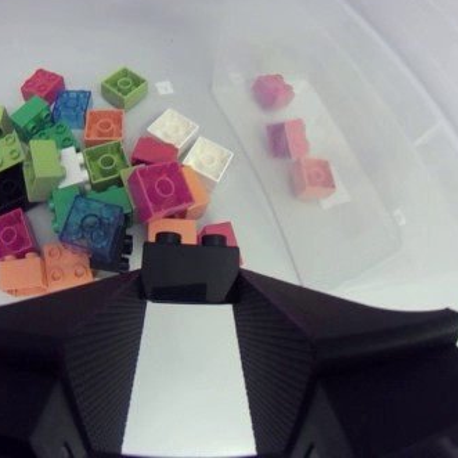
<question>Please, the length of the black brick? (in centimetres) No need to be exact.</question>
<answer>3 cm.</answer>
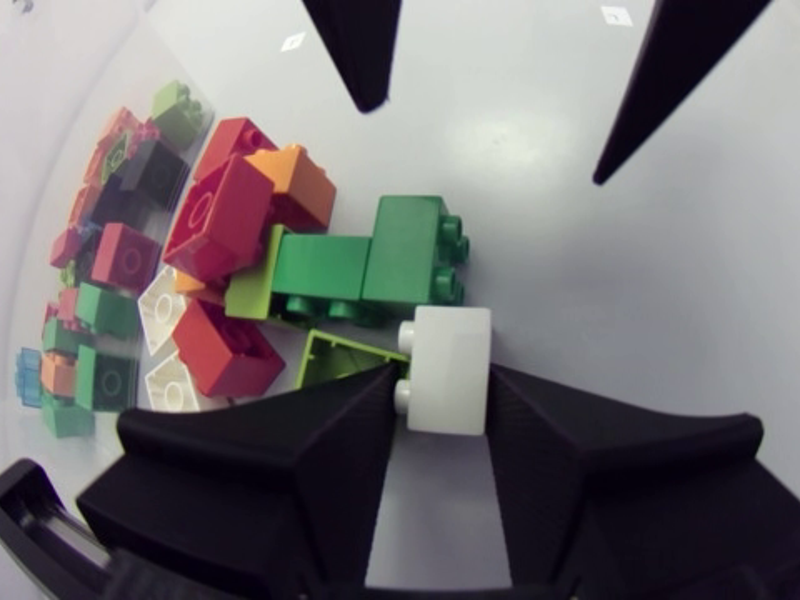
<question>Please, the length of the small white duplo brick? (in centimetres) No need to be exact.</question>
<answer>3 cm.</answer>
